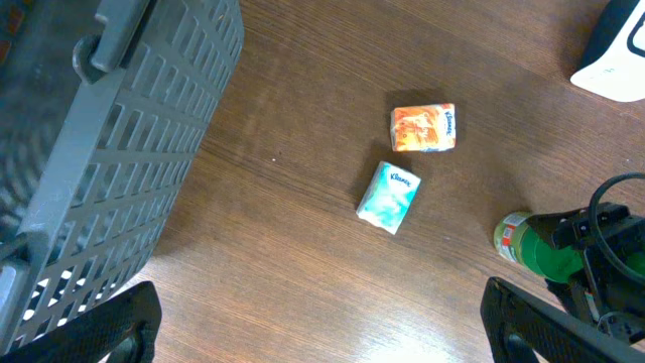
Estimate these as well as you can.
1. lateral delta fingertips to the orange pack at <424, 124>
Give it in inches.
right 4.8
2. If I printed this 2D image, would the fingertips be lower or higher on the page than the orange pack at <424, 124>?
lower
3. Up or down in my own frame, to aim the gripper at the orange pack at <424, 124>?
down
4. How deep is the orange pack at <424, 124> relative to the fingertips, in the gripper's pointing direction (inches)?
12.4
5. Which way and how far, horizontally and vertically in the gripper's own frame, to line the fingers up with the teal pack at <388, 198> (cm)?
right 7.8, down 11.7
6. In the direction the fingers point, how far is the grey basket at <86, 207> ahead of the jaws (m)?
0.101
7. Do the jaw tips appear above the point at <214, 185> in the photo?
no
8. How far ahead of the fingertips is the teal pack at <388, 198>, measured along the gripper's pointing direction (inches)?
10.8
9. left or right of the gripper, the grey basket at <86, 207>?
left
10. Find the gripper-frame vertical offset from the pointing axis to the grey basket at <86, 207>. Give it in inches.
down 1.1
